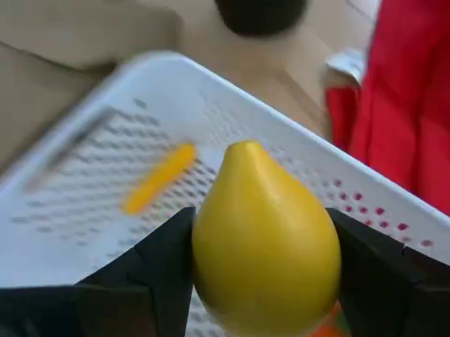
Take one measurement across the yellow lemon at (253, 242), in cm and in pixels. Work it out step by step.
True span ≈ 4.0 cm
Opposite edges: (192, 246), (337, 237)
Apparent span = √((337 - 192)² + (246 - 237)²) = 145 px
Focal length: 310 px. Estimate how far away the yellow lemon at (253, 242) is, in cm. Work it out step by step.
Distance = focal length · true span / apparent span = 310 · 4.0 / 145 = 8.6 cm
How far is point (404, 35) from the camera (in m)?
0.24
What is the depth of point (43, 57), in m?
0.25
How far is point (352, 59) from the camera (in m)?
0.25
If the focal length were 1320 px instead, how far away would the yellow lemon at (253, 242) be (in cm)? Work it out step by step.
Distance = focal length · true span / apparent span = 1320 · 4.0 / 145 = 36.4 cm
